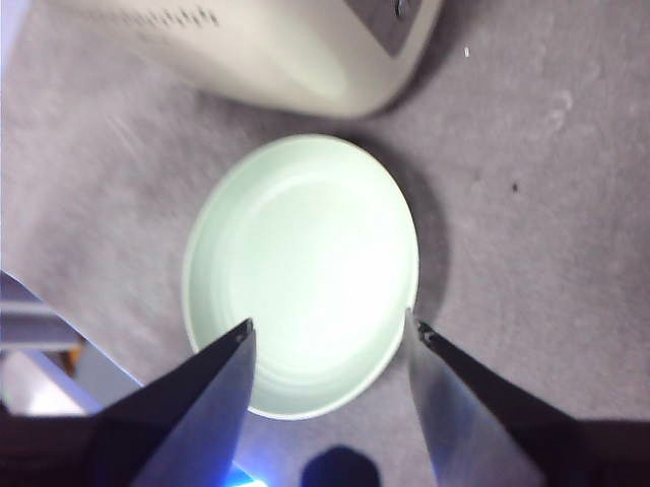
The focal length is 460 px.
Operator: How far is pixel (443, 35) located from pixel (402, 347) (inches)? Roughly is fine.
Robot: Around 9 in
Operator: depth from camera for pixel (609, 92)
Give it in inches. Roughly is fine.
Robot: Around 10 in
Operator: How far does the camera sit from pixel (305, 57) (inches)? Roughly is fine.
Robot: Around 10 in
Operator: Tell me the distance between pixel (181, 26) and pixel (332, 109). Give it in inches. Roughly is fine.
Robot: Around 4 in
Operator: Guess how far pixel (443, 35) is from the lens. Give it in inches. Roughly is fine.
Robot: Around 13 in
Operator: farther from camera: pixel (181, 26) or pixel (332, 109)?
Robot: Pixel (332, 109)
Operator: Say the depth of pixel (10, 50). Give it in inches. Roughly is fine.
Robot: Around 28 in
